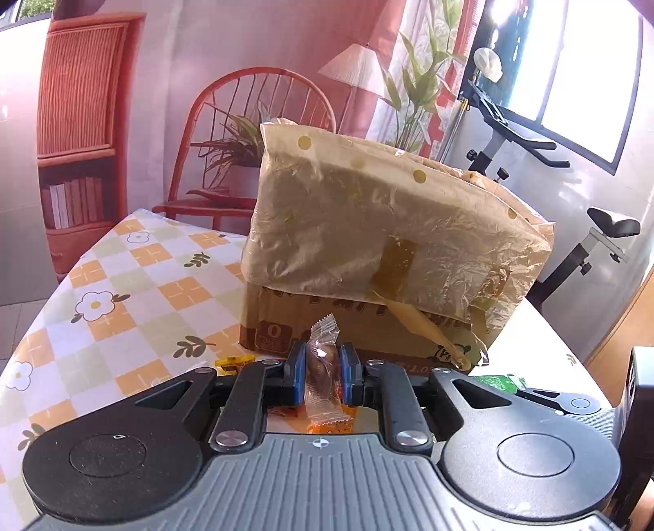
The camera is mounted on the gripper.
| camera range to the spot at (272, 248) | 25 centimetres. |
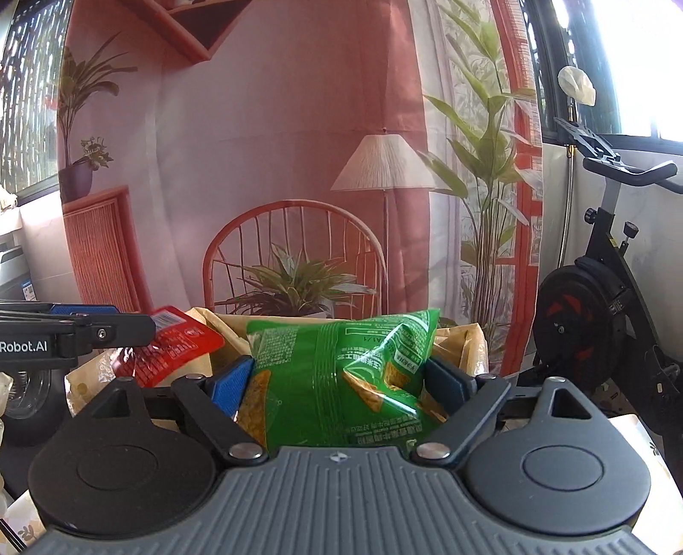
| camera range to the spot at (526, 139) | 68 centimetres. |
